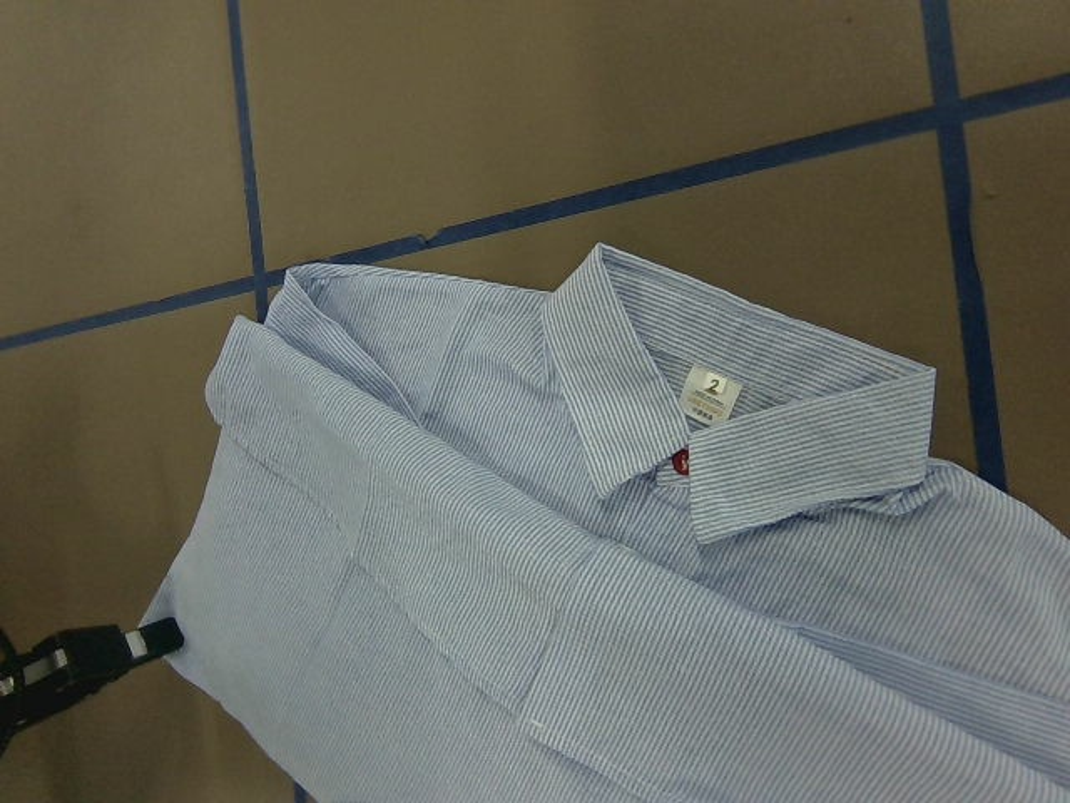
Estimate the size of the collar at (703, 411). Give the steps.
Actual size ≈ 17.3 cm
Edges: (549, 353), (902, 487)
Apparent size = √((902 − 549)² + (487 − 353)²) = 378 px
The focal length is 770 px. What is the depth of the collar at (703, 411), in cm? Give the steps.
Depth = focal length × actual size / apparent size = 770 × 17.3 / 378 = 35.2 cm
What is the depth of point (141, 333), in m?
0.542
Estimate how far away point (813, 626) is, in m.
0.347
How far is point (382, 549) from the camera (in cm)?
43.4
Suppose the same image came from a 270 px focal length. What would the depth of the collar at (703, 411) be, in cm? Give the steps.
Depth = focal length × actual size / apparent size = 270 × 17.3 / 378 = 12.4 cm
